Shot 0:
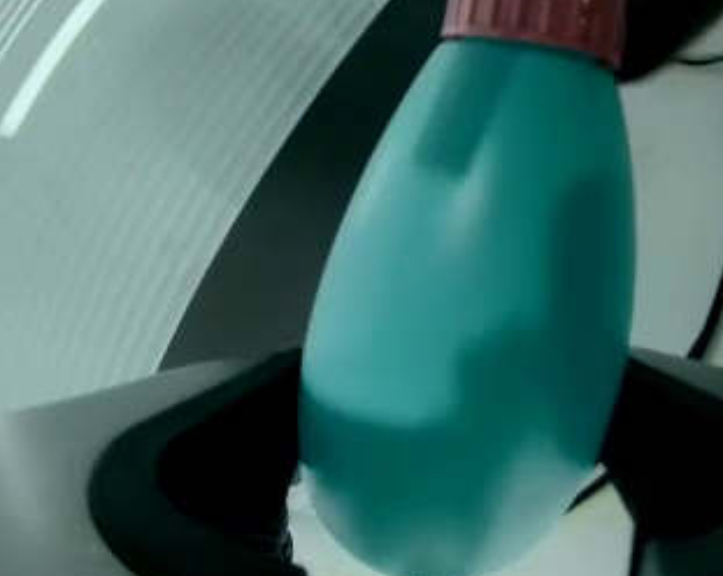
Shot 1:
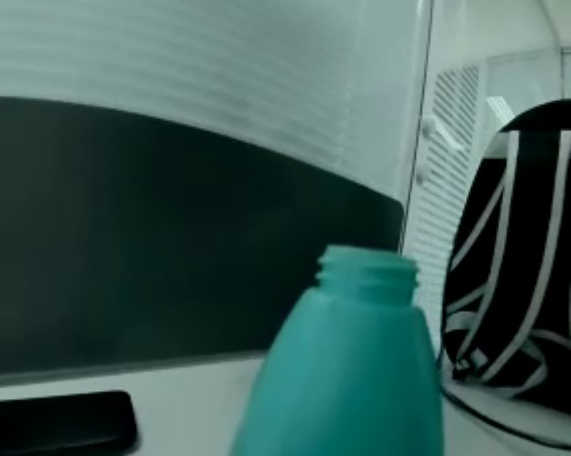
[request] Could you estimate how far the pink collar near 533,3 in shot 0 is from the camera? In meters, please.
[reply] 0.047
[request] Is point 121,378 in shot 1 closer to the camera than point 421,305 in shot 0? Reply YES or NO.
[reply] NO.
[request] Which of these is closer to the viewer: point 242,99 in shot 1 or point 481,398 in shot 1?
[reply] point 481,398 in shot 1
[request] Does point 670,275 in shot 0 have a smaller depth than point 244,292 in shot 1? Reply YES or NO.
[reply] YES.
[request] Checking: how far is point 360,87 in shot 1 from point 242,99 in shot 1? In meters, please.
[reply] 0.220
